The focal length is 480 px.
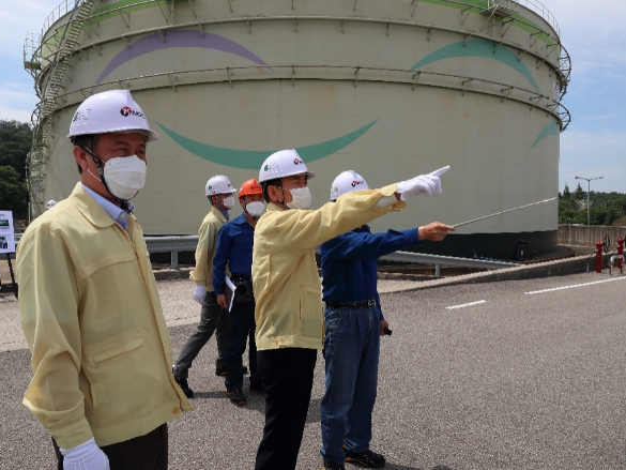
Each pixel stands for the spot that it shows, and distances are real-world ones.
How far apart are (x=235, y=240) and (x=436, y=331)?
389cm

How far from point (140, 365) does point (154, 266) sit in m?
16.2

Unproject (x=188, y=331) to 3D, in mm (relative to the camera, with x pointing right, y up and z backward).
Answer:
(-1913, -1484, -7332)

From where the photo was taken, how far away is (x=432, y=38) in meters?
18.3

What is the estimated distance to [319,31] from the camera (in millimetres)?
17136

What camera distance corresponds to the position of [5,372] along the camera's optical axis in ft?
17.7

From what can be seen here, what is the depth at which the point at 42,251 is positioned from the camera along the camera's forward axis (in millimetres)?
1715

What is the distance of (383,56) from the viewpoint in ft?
57.6

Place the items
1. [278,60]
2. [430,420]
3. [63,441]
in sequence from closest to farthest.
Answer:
[63,441]
[430,420]
[278,60]

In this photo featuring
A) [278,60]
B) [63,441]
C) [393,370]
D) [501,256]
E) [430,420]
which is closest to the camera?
[63,441]

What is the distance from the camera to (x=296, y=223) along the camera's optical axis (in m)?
2.85

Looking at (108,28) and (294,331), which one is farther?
(108,28)

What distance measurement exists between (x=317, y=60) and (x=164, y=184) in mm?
7246

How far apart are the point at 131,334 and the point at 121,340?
0.04 meters

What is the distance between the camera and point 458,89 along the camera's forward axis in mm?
18544

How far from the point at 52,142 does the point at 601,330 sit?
22.2 metres

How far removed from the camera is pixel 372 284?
377 centimetres

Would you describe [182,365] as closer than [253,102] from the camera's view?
Yes

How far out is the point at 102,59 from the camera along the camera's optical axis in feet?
62.1

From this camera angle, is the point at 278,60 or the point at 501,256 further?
the point at 501,256

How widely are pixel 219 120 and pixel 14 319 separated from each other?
11014 millimetres

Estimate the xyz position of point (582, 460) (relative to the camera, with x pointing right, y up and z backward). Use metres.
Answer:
(2.05, -1.72, -3.69)

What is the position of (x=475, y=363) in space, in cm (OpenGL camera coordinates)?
(202, -160, -601)
